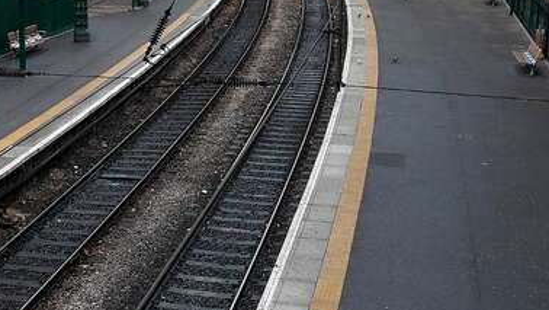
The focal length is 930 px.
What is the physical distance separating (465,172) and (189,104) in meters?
8.30

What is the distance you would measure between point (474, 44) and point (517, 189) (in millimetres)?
14021

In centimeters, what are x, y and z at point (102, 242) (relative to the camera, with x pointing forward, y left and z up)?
(1335, 248, -127)

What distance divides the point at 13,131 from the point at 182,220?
14.8ft

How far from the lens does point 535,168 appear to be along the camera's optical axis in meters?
16.0

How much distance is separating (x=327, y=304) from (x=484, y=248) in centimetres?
291

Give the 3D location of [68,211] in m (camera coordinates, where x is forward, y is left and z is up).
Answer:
(14.46, 3.23, -0.90)

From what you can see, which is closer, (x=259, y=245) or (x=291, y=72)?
(x=259, y=245)

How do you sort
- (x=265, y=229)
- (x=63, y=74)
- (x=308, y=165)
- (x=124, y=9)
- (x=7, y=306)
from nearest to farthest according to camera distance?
(x=7, y=306), (x=265, y=229), (x=308, y=165), (x=63, y=74), (x=124, y=9)

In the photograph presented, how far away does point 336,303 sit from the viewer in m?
10.5

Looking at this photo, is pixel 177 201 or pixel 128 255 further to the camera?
pixel 177 201

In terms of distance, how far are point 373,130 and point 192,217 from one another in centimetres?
499

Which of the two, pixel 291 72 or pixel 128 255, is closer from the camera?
pixel 128 255

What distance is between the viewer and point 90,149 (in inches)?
709

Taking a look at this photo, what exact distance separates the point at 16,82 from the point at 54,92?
155cm

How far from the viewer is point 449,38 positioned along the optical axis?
2905 centimetres

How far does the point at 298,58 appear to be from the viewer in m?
28.4

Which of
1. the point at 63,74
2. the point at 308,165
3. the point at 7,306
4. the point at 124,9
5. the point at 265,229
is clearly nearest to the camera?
the point at 7,306

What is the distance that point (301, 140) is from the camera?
62.4ft

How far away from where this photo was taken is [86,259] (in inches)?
500

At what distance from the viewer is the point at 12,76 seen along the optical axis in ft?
71.6

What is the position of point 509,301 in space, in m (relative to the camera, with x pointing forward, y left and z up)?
(10.86, -2.58, -1.63)

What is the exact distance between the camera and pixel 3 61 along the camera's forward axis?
2354 cm
